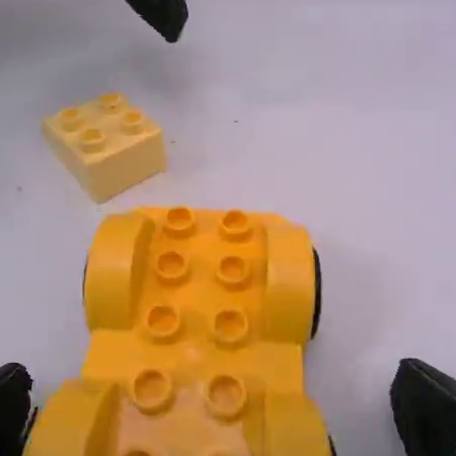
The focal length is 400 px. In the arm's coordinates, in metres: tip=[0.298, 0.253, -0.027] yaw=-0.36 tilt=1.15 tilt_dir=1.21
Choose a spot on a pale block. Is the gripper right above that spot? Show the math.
Pale block: pixel (108, 141)
Going straight down, the gripper lands at: (213, 383)
Offset right in the picture ~ -0.037 m
Offset up in the picture ~ 0.084 m
Picture right, in the arm's axes = (cos(yaw), sin(yaw)) = (cos(-0.36), sin(-0.36)) = (0.936, -0.352)
Picture up, in the arm's axes = (-sin(yaw), cos(yaw)) = (0.352, 0.936)
Move = offset right * picture right + offset up * picture up = -0.037 * (0.936, -0.352) + 0.084 * (0.352, 0.936) = (-0.005, 0.092) m
New position = tip + move = (0.298, 0.253) + (-0.005, 0.092) = (0.293, 0.345) m
Length of the move = sqrt((-0.005)**2 + 0.092**2) = 0.092 m
Lined up (within 0.02 m)? 0.092 >= 0.02, so no
